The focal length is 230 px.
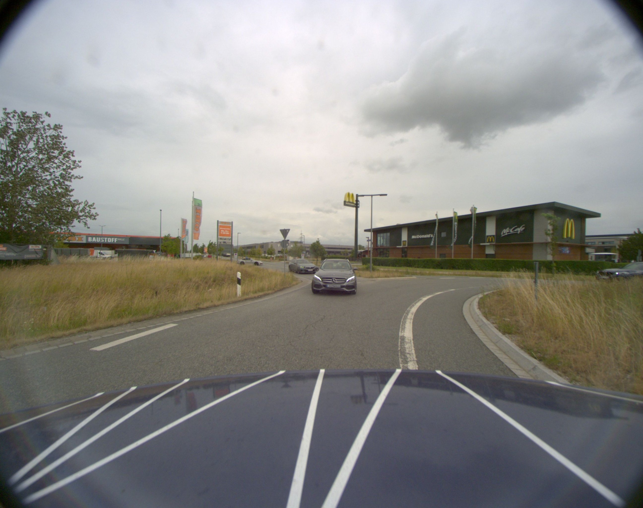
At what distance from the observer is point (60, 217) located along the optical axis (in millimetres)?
14959

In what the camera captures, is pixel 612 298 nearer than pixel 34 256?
Yes

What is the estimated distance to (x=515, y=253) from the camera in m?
34.9

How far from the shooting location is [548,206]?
30.2 m

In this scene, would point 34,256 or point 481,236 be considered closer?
point 34,256

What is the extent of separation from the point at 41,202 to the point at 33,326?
17.6 meters

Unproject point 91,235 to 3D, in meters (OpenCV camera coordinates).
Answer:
(-79.51, -7.31, 77.65)

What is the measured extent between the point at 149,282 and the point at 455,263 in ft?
109

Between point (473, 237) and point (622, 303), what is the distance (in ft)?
116

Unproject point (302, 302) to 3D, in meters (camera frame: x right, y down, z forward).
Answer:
(-0.75, 1.70, 8.32)

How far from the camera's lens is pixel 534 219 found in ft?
108

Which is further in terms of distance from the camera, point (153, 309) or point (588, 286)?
point (588, 286)

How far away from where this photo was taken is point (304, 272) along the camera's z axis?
22694 millimetres

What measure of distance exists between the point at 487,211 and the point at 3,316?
47.8 meters

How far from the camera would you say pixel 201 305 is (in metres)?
7.51

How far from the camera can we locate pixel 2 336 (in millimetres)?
4571

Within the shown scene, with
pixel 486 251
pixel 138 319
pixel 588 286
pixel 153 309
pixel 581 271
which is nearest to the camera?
pixel 138 319

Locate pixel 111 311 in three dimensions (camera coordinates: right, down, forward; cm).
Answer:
(-562, 146, 599)

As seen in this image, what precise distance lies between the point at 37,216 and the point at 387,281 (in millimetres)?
23189

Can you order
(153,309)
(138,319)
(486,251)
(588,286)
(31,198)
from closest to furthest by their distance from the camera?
(138,319), (153,309), (588,286), (31,198), (486,251)

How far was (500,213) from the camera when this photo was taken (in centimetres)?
3513

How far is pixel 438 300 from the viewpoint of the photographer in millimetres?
8843

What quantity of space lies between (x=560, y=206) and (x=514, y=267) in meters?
11.3
